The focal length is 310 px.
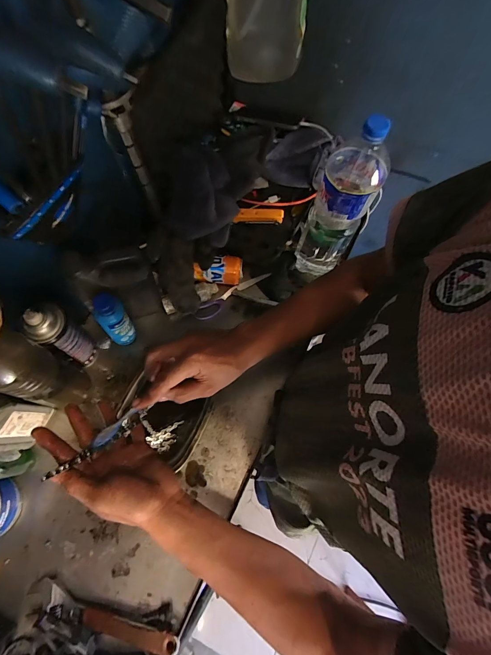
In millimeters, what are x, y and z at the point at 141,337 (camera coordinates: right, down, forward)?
(-215, 22, 606)

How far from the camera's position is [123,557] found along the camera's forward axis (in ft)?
1.538

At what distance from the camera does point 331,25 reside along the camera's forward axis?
0.546m

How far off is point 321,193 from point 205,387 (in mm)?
346

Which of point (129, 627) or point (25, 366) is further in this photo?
point (129, 627)

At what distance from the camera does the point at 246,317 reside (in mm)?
648

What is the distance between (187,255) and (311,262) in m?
0.260

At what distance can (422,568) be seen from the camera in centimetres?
21.0

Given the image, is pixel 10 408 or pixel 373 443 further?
pixel 10 408

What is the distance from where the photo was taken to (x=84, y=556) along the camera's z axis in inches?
18.30

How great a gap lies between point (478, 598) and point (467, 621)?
1.8 cm

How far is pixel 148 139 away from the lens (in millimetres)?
498

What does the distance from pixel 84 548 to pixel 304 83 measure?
0.970m

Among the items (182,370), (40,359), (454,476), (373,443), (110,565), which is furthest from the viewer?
(110,565)

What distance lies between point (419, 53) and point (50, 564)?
1.141 meters

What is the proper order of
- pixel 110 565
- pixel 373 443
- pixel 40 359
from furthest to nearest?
1. pixel 110 565
2. pixel 40 359
3. pixel 373 443

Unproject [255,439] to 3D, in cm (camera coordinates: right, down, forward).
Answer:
(1.5, 20.7, 55.3)

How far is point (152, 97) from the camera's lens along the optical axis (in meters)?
0.492

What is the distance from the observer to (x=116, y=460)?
1.147ft

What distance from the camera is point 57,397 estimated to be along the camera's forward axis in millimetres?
450

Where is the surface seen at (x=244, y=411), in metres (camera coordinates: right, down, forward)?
(-0.006, 0.162, 0.576)

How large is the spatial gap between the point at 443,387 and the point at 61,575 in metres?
0.610

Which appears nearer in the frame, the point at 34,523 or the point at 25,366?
the point at 25,366
